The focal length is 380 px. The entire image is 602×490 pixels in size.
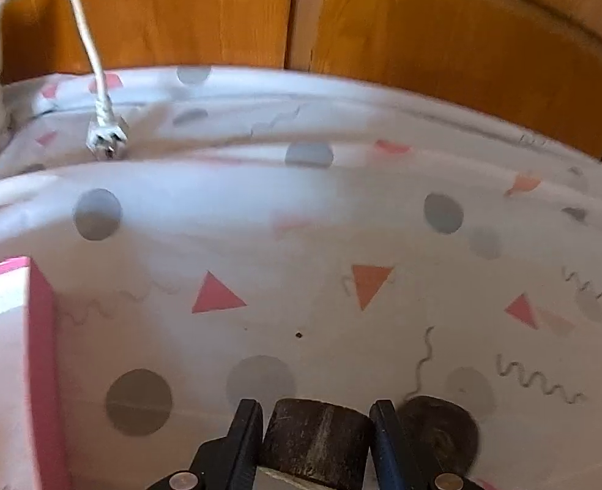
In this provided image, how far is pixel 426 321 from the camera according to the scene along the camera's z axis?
0.624ft

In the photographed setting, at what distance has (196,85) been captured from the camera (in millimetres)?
311

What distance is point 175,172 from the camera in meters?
0.21

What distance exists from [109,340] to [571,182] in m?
0.42

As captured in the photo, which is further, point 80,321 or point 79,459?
point 80,321

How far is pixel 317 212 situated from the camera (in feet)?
0.75

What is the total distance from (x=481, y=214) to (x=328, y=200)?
4.43 inches

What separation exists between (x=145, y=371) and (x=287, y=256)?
0.318 ft

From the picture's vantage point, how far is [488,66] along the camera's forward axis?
30.5cm

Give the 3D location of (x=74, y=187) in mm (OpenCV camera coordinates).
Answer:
(-135, -40, 195)

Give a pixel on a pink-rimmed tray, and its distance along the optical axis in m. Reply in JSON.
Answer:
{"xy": [38, 349], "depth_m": 0.126}

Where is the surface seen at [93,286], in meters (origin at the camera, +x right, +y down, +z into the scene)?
(-0.109, 0.018, 0.176)

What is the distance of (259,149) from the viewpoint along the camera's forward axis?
23.5 centimetres

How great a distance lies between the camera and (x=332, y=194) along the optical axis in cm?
23.3

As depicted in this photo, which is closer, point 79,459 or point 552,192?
point 79,459

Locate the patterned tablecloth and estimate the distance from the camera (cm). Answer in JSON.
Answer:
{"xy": [292, 263], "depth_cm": 20.4}

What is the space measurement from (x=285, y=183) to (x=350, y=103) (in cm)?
13.3

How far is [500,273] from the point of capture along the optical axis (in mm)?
224
